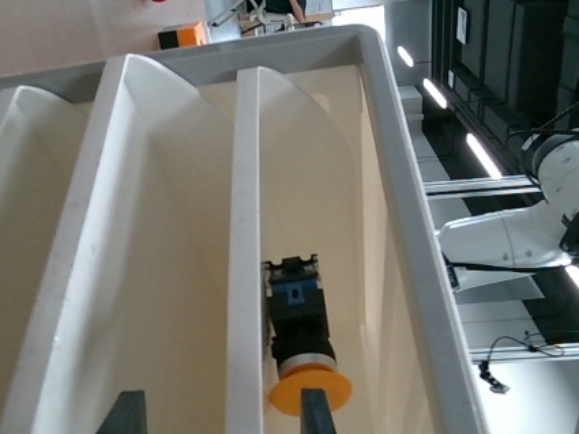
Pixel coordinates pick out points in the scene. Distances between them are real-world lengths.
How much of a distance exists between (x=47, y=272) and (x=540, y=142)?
0.628 m

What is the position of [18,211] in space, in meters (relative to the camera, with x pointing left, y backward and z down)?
(0.137, -0.257, -0.003)

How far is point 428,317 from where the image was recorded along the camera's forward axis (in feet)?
0.580

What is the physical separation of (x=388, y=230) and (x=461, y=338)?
2.29 inches

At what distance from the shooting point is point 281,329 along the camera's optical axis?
22.9cm

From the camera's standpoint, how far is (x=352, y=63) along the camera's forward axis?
285 mm

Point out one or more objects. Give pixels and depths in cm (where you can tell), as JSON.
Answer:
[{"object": "orange-capped button", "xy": [303, 328], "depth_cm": 22.9}, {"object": "small orange block", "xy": [179, 37]}]

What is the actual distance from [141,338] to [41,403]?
0.067 m

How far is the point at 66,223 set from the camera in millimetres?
203

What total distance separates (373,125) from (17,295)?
18.2 cm

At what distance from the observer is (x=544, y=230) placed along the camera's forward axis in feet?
2.104

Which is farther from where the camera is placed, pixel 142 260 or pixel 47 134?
pixel 47 134

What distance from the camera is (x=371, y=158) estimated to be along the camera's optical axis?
257mm

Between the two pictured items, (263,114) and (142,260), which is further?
(263,114)

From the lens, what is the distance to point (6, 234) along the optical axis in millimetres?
246

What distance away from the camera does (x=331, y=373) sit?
8.63 inches

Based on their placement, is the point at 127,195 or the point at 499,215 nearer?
the point at 127,195

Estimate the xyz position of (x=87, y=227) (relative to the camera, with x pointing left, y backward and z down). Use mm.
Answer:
(80, -203, 4)
